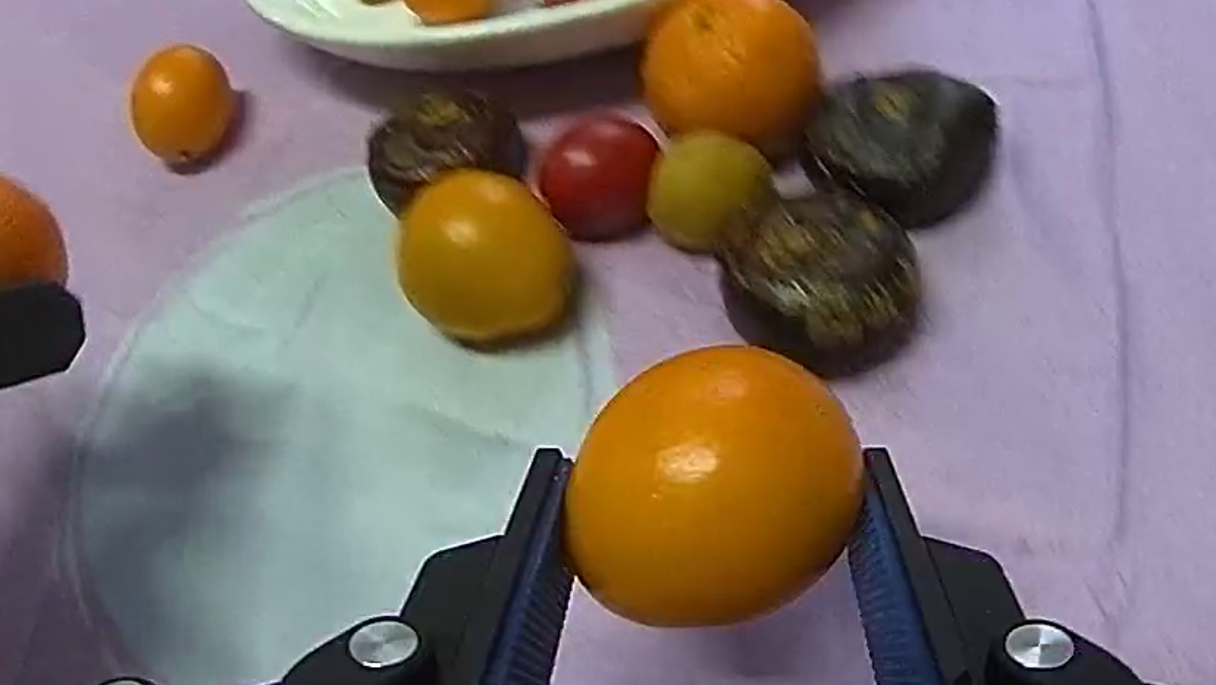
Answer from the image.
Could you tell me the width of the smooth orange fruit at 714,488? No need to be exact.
4 cm
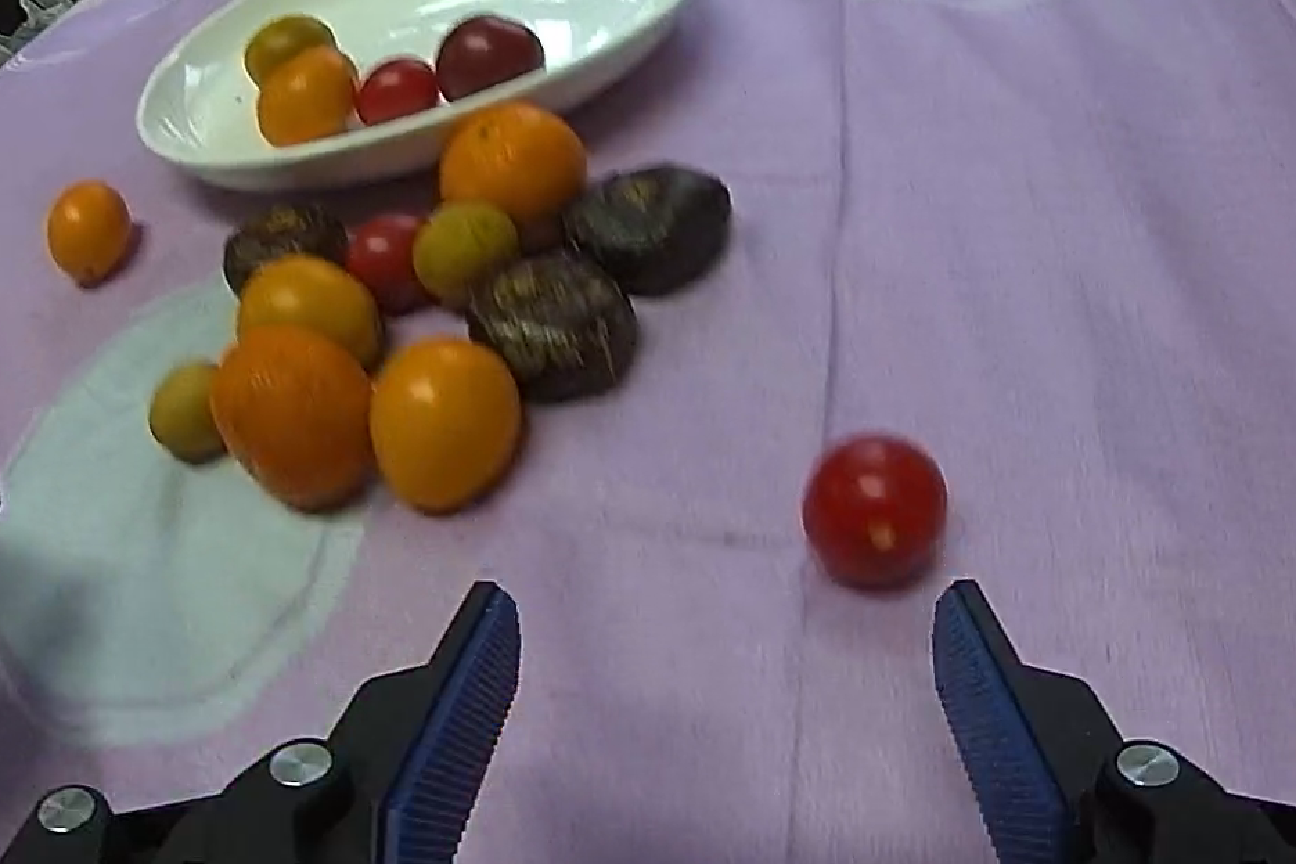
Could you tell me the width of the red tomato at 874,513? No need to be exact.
3 cm
